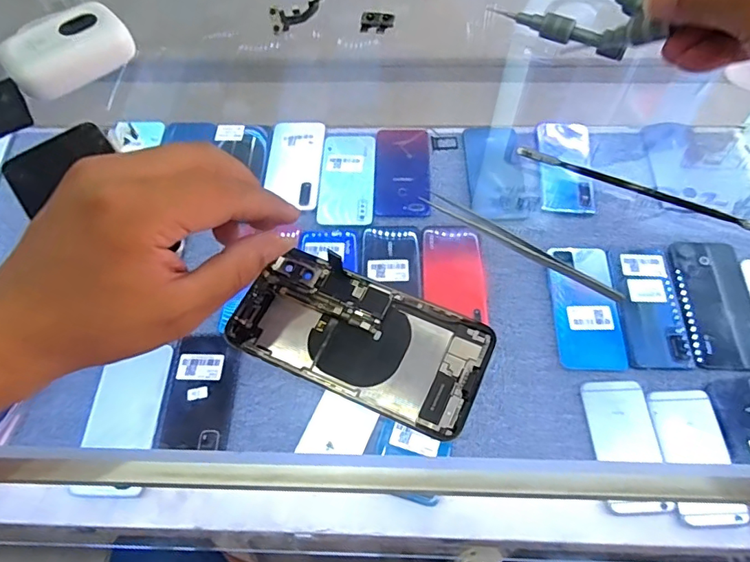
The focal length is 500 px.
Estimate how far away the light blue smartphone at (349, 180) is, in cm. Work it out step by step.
Opposite edges: (348, 133), (344, 226)
Actual span across the view ≈ 12.6 cm
Apparent span = sqrt((348 - 344)^2 + (226 - 133)^2) = 93 px
Distance from the camera = focal length * actual span / apparent span = 500 * 12.6 / 93 = 67.7 cm
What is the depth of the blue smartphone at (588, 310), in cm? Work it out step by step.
Opposite edges: (574, 247), (595, 371)
Actual span across the view ≈ 14.8 cm
Apparent span = sqrt((595 - 574)^2 + (371 - 247)^2) = 126 px
Distance from the camera = focal length * actual span / apparent span = 500 * 14.8 / 126 = 58.7 cm
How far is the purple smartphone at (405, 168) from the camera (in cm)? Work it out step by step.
Opposite edges: (402, 129), (401, 218)
Actual span across the view ≈ 12.2 cm
Apparent span = sqrt((402 - 401)^2 + (218 - 129)^2) = 89 px
Distance from the camera = focal length * actual span / apparent span = 500 * 12.2 / 89 = 68.5 cm
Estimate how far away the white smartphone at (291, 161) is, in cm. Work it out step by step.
Opposite edges: (308, 122), (298, 209)
Actual span across the view ≈ 12.1 cm
Apparent span = sqrt((308 - 298)^2 + (209 - 122)^2) = 88 px
Distance from the camera = focal length * actual span / apparent span = 500 * 12.1 / 88 = 68.8 cm
